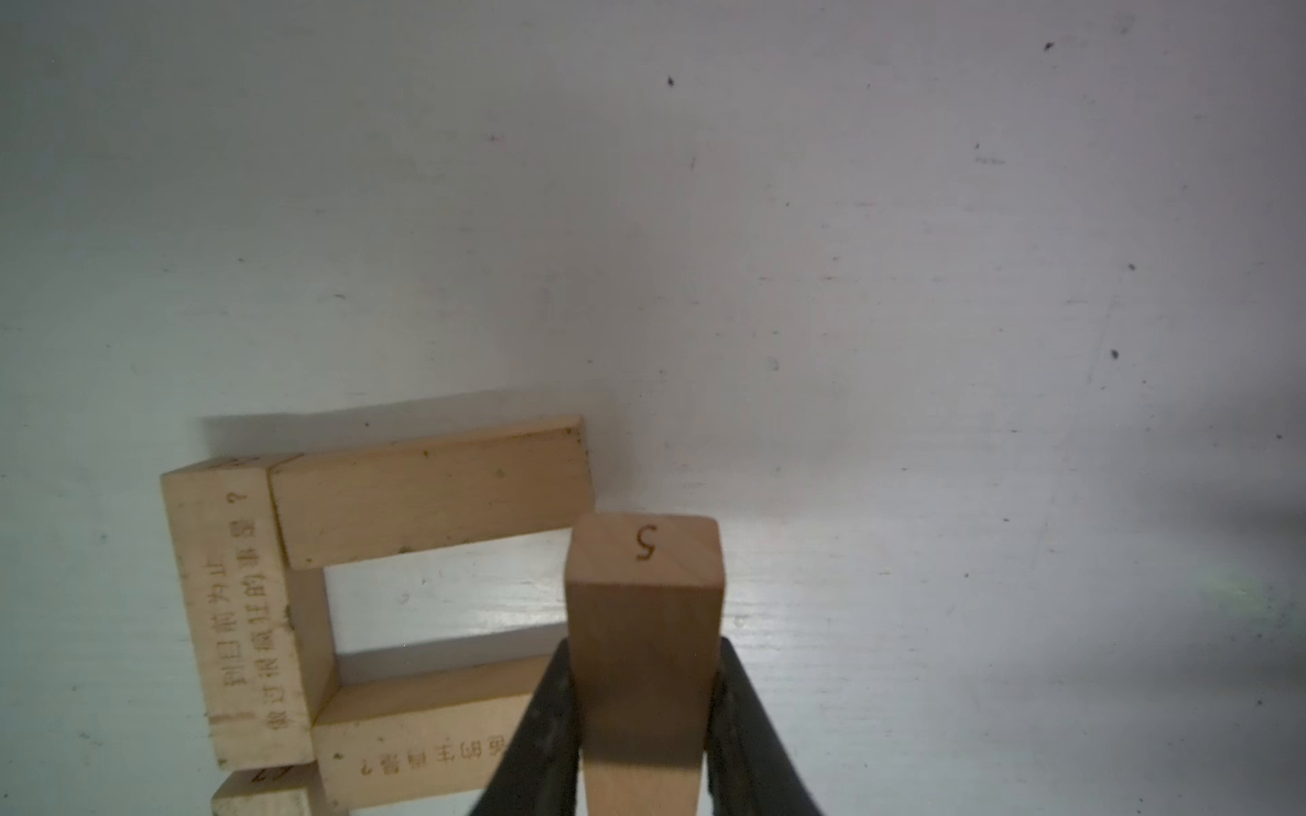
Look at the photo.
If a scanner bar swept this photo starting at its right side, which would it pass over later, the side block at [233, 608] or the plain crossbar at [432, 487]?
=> the side block
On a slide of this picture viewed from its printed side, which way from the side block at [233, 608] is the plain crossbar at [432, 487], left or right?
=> right
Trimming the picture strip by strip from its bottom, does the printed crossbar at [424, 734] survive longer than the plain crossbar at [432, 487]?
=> no
